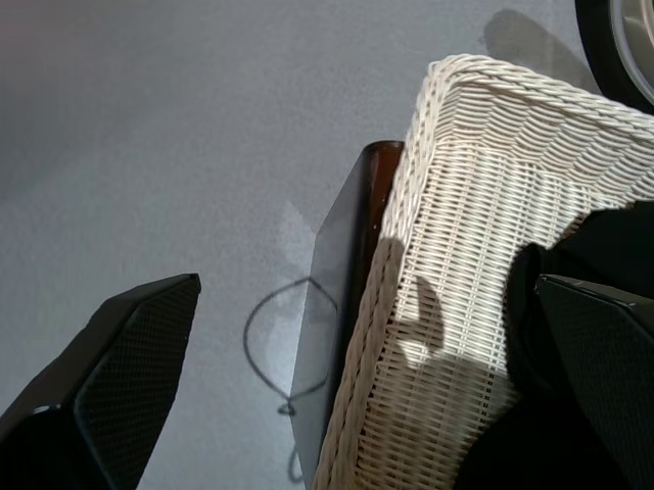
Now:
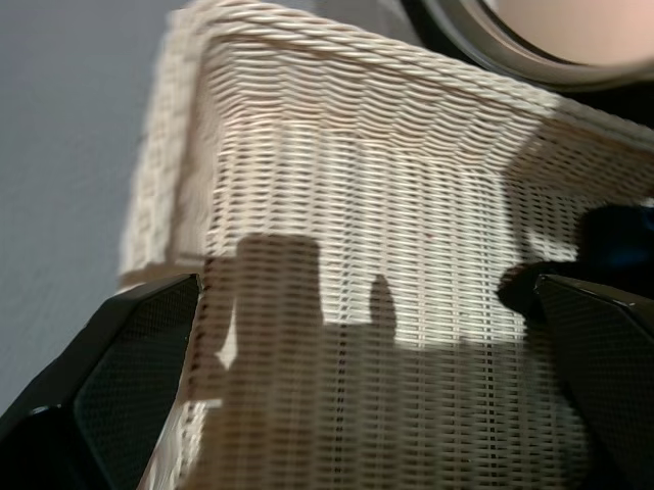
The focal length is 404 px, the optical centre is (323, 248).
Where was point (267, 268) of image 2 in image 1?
[450, 261]
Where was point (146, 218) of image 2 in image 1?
[401, 207]
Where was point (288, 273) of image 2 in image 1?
[466, 267]
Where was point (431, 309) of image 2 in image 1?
hidden
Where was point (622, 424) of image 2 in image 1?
on the gripper
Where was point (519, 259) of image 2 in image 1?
out of view
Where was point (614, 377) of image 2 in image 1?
on the gripper
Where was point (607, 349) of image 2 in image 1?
on the gripper
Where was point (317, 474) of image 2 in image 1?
[463, 427]
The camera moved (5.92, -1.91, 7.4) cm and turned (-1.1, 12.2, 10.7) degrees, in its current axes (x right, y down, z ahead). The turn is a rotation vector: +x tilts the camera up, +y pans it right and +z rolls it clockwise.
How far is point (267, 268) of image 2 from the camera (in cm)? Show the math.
In image 1: (450, 261)
Lens distortion: small
Without the rotation = (450, 261) rotated by (1.1, -12.2, -10.7) degrees = (360, 238)
Parallax in x = 360 − 267 = 93 px
Pixels from centre = 360 − 323 = 37 px
Depth = (focal length × move right − pixels from centre × move ahead) / parallax = (404 × 5.92 − 37 × 7.4) / 93 = (2391.68 − 273.8) / 93 = 2117.88 / 93 = 22.8 cm
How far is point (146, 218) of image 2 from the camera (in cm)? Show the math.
In image 1: (401, 207)
Lens distortion: small
Without the rotation = (401, 207) rotated by (1.1, -12.2, -10.7) degrees = (305, 194)
Parallax in x = 305 − 146 = 159 px
Pixels from centre = 305 − 323 = -18 px
Depth = (focal length × move right − pixels from centre × move ahead) / parallax = (404 × 5.92 − (-18) × 7.4) / 159 = (2391.68 − (-133.2)) / 159 = 2524.88 / 159 = 15.9 cm
